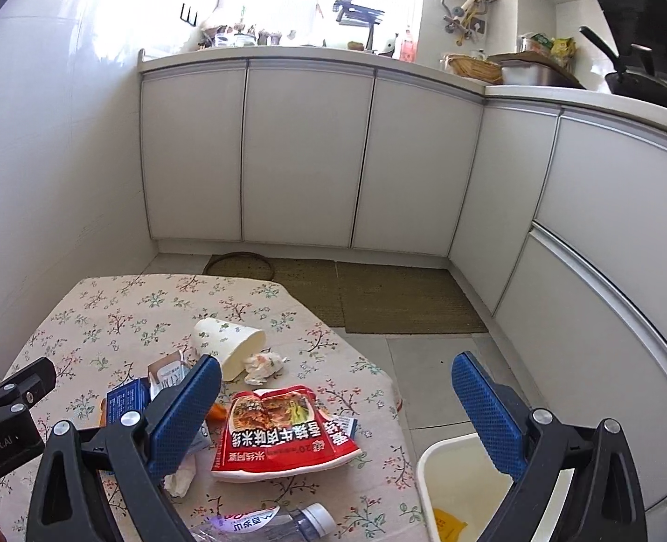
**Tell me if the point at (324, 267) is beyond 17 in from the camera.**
Yes

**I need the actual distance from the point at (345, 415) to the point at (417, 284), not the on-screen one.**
~80.8 cm

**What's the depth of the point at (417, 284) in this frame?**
The depth is 104.0 cm.

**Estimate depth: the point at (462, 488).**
Looks like 34.7 cm.

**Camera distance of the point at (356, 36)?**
94.0 cm, roughly.

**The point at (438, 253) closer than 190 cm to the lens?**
Yes

